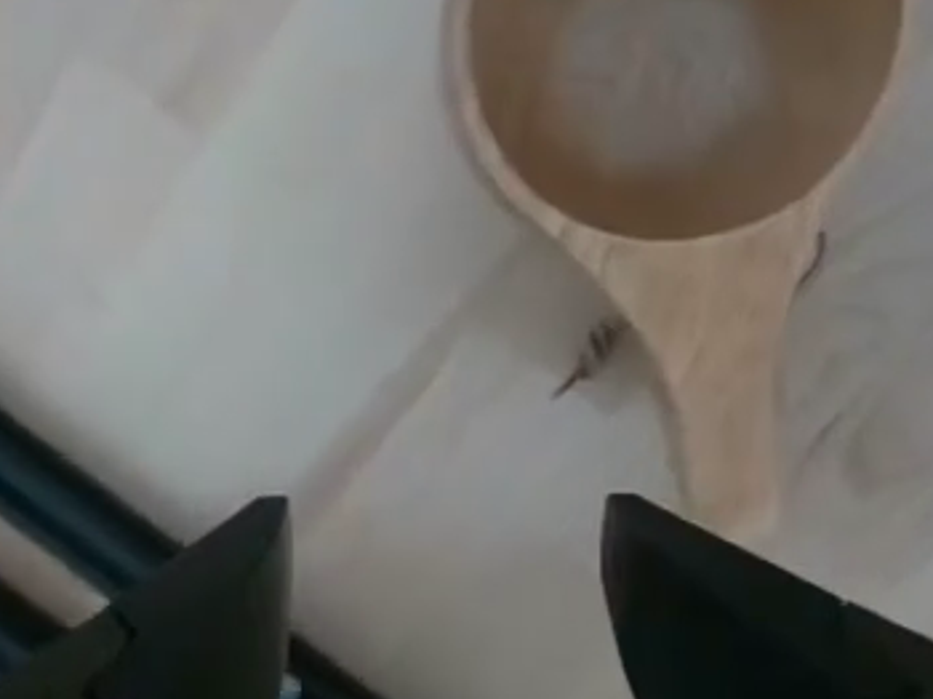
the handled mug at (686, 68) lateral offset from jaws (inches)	right: 2.6
